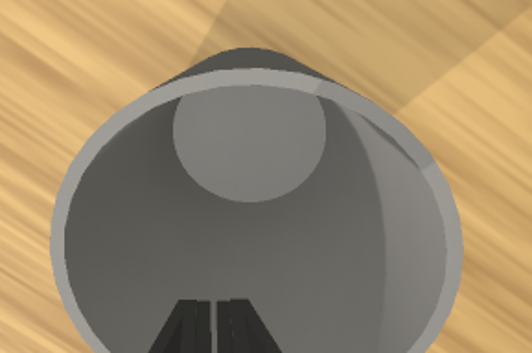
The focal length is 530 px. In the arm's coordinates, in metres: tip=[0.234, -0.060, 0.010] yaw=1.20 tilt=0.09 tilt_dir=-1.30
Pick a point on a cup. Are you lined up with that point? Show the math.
Cup: at (260, 225)
Spot straight below the gripper: (229, 147)
Gap right in the image ≈ 0.010 m
Gap up in the image ≈ -0.023 m
Image right, in the arm's axes = (cos(yaw), sin(yaw)) = (cos(1.20), sin(1.20)) = (0.362, 0.932)
Image up, in the arm's axes = (-sin(yaw), cos(yaw)) = (-0.932, 0.362)
Move = gap right · image right + gap up · image up = 0.010 · (0.362, 0.932) + (-0.023) · (-0.932, 0.362) = (0.025, 0.001) m
Target = tip + move = (0.234, -0.060) + (0.025, 0.001) = (0.259, -0.059) m
Length of the move = √(0.025² + 0.001²) = 0.025 m
Lined up (within 0.02 m)? 0.025 ≥ 0.02, so no
